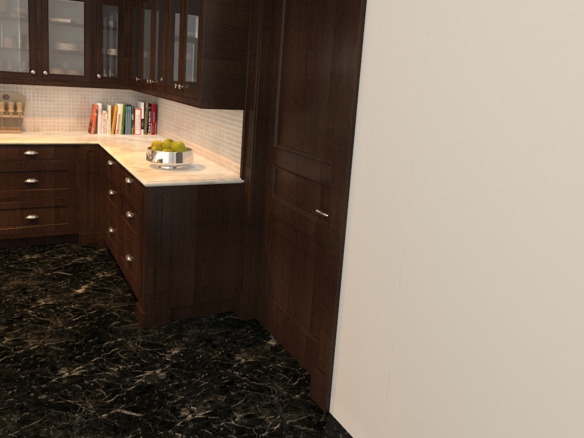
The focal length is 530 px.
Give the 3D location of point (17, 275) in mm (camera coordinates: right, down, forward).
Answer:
(-2005, 406, 3885)

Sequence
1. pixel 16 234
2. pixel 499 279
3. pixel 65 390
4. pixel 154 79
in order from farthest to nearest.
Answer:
pixel 16 234
pixel 154 79
pixel 65 390
pixel 499 279

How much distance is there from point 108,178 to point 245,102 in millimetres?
1590

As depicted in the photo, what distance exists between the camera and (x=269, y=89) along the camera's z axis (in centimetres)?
310

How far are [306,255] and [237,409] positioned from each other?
837 mm

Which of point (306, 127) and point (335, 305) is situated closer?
point (335, 305)

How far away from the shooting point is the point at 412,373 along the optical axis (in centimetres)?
206

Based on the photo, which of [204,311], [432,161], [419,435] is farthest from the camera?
[204,311]

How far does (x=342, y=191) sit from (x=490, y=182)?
2.59 feet

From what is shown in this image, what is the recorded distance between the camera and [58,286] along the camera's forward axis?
12.3ft

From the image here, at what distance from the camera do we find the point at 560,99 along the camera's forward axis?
1.42 meters

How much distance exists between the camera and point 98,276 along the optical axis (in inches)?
156

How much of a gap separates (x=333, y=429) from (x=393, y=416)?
42 centimetres

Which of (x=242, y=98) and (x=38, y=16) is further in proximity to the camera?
(x=38, y=16)

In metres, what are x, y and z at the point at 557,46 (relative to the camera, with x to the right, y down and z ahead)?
(0.73, -0.47, 1.41)

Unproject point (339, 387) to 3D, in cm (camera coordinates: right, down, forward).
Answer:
(22, 77, 252)

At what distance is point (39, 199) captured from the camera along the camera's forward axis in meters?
4.35

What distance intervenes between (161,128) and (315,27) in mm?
2715

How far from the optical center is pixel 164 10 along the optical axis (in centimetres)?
362

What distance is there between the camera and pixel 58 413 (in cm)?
246

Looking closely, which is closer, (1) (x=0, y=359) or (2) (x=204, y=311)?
(1) (x=0, y=359)

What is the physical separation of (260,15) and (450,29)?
153 cm

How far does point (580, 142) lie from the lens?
138 cm
